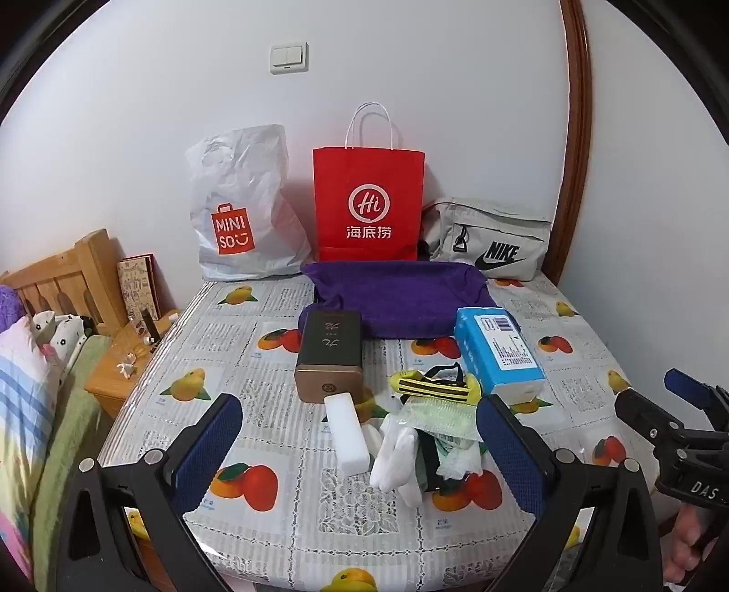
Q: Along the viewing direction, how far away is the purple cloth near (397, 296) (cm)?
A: Looks like 54.5 centimeters.
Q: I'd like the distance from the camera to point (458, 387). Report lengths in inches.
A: Point (458, 387) sits about 11.1 inches away.
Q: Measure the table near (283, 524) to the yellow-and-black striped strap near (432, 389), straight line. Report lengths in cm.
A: About 21.4 centimeters, straight-line.
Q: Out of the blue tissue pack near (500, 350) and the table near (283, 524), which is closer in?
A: the table
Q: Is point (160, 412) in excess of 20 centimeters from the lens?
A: yes
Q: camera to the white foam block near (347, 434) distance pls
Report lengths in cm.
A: 25.7 centimeters or so.
